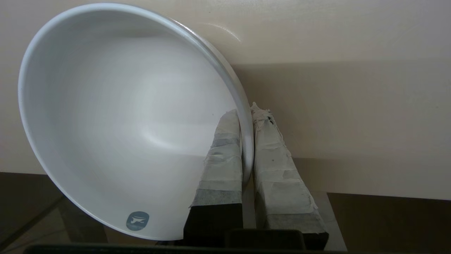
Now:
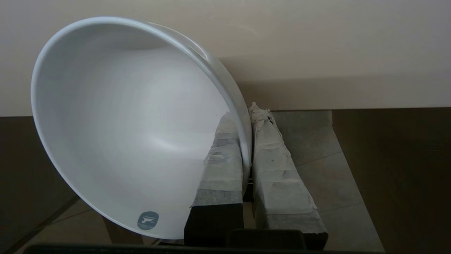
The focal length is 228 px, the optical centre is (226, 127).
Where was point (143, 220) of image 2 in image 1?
moved
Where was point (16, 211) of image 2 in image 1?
out of view
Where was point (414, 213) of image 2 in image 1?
out of view
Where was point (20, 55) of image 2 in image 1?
out of view
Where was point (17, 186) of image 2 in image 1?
out of view
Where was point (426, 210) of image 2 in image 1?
out of view
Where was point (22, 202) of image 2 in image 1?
out of view
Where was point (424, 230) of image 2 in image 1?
out of view
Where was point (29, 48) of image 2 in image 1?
out of view
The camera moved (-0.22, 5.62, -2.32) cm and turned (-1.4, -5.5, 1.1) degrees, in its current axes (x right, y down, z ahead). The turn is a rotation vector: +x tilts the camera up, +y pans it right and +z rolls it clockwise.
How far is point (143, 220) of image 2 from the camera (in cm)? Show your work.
Match in image 1: it moved, so can't triangulate
Depth ≈ 15.1 cm
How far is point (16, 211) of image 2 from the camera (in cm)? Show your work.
Match in image 1: out of view, so can't triangulate
Depth ≈ 100.8 cm
